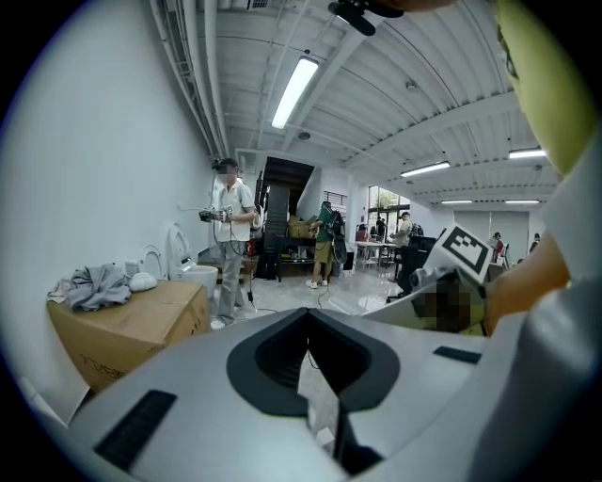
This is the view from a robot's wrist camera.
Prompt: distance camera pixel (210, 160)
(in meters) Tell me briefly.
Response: Estimated at 2.66m.

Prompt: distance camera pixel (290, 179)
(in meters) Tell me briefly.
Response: Around 3.71m.

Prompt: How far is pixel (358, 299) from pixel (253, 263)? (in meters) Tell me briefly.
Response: Around 2.04m, point to point.

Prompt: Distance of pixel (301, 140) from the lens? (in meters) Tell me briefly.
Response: About 2.56m from the camera.

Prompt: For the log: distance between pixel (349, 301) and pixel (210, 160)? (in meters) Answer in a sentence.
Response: I'd say 4.00m.

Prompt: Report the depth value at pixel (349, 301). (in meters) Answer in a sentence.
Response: It's roughly 1.95m from the lens.

